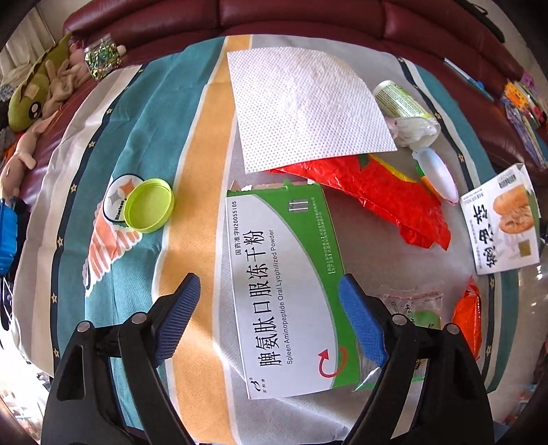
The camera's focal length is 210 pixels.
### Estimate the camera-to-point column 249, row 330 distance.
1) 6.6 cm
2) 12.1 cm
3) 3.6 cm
2

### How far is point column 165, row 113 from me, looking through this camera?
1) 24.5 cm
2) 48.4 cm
1

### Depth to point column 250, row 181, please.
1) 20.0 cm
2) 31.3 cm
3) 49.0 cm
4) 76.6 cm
1

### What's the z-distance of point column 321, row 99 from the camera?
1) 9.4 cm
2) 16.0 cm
2

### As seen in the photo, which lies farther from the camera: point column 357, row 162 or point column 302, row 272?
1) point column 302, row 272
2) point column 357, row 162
2

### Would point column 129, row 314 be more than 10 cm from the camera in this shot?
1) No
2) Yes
2

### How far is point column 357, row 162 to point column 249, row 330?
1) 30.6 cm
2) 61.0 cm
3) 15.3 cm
3

